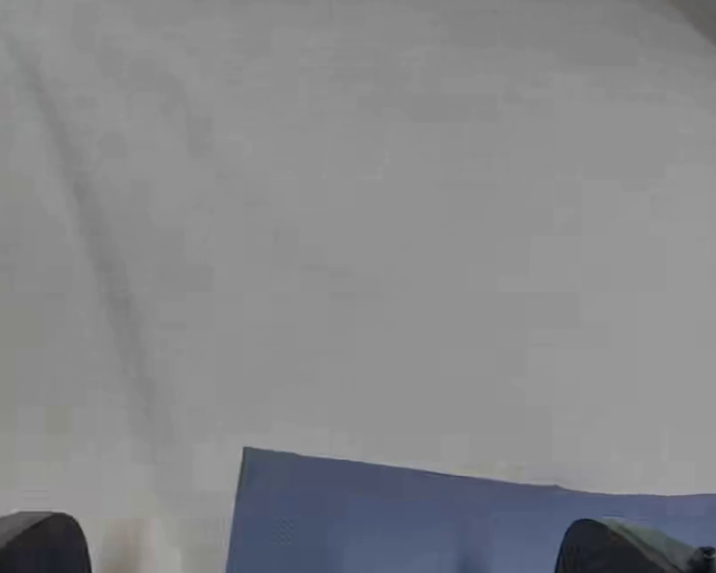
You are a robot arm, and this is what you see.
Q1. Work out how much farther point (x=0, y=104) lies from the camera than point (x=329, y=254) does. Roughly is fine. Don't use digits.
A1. forty-two millimetres

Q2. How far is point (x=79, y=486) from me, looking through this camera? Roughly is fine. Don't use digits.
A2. one hundred forty-three millimetres

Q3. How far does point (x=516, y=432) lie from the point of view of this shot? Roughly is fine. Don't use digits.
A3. one hundred eighty millimetres

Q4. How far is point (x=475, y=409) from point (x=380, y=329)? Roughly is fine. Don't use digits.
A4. forty-nine millimetres

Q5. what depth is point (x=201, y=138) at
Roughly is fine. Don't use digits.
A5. two hundred fifty-eight millimetres

